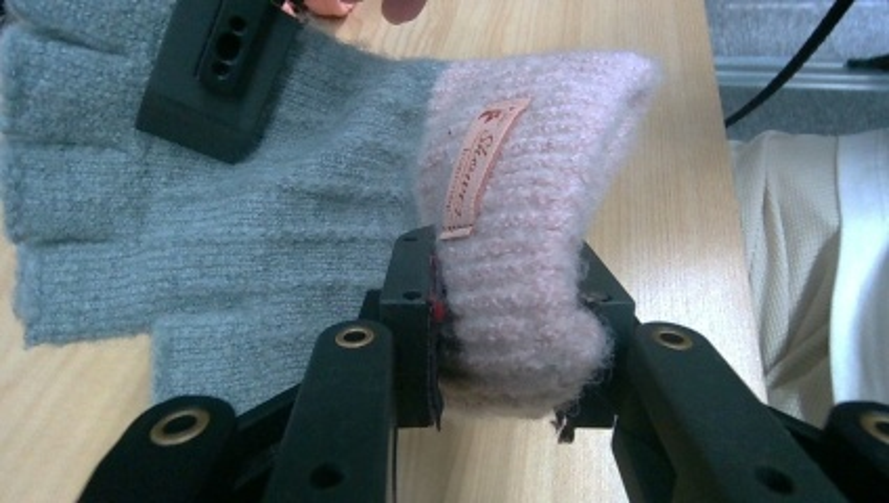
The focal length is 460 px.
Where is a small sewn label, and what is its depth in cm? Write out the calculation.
Location: (491, 124)
Edge pixels: (443, 240), (505, 102)
Size in the image = sqrt((505 - 443)^2 + (240 - 102)^2) = 151 px
Real size: about 3.5 cm
Depth = focal length * real size / size in the image = 460 * 3.5 / 151 = 10.7 cm
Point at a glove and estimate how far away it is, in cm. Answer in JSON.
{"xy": [210, 254], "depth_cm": 12.7}
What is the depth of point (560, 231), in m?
0.083
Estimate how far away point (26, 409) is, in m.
0.222
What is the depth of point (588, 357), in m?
0.077
